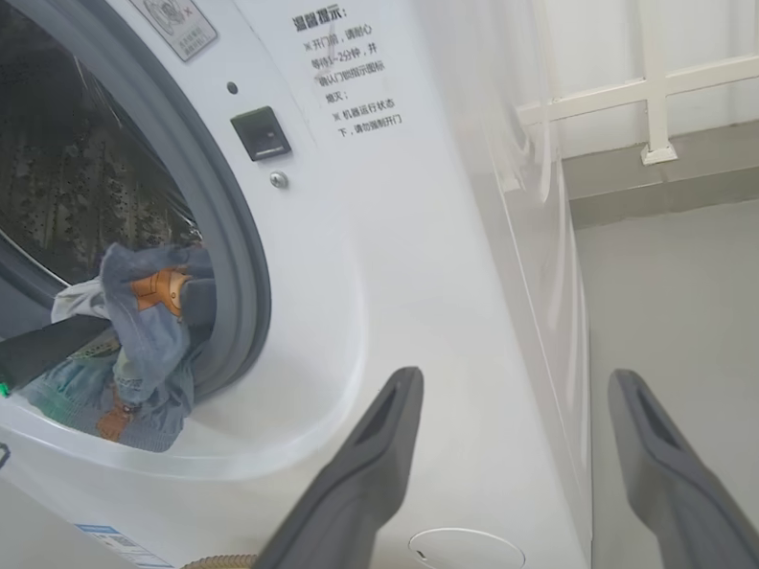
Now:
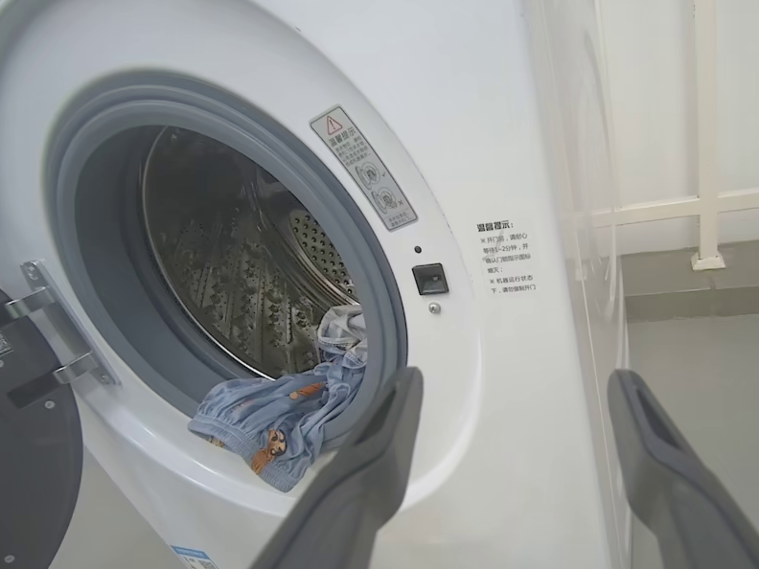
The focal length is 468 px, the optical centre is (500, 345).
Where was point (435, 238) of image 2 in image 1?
[250, 65]
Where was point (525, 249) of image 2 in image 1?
[373, 53]
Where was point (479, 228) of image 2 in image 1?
[298, 25]
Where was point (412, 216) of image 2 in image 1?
[210, 34]
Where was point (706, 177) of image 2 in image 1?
[652, 55]
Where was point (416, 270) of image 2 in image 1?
[238, 122]
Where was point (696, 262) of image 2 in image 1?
[646, 156]
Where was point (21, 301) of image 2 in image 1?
out of view
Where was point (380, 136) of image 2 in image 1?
out of view
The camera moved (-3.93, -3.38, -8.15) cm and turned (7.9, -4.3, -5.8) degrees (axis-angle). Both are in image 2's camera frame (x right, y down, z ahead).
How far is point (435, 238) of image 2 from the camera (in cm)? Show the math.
In image 1: (250, 65)
Lens distortion: small
Corrected for the turn = (250, 65) rotated by (-7.9, 4.3, 5.8) degrees = (332, 135)
Parallax in x = 332 - 435 = -103 px
Pixels from centre = 332 - 500 = -168 px
Depth = (focal length * move right - pixels from centre * move ahead) / parallax = (468 * (-3.93) - (-168) * (-8.15)) / (-103) = (-1839.24 - 1369.2) / (-103) = -3208.44 / (-103) = 31.1 cm
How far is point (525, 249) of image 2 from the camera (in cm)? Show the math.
In image 1: (373, 53)
Lens distortion: small
Corrected for the turn = (373, 53) rotated by (-7.9, 4.3, 5.8) degrees = (442, 131)
Parallax in y = 131 - 249 = -118 px
Pixels from centre = 131 - 345 = -214 px
Depth = (focal length * move down - pixels from centre * move ahead) / parallax = (468 * (-3.38) - (-214) * (-8.15)) / (-118) = (-1581.84 - 1744.1) / (-118) = -3325.94 / (-118) = 28.2 cm
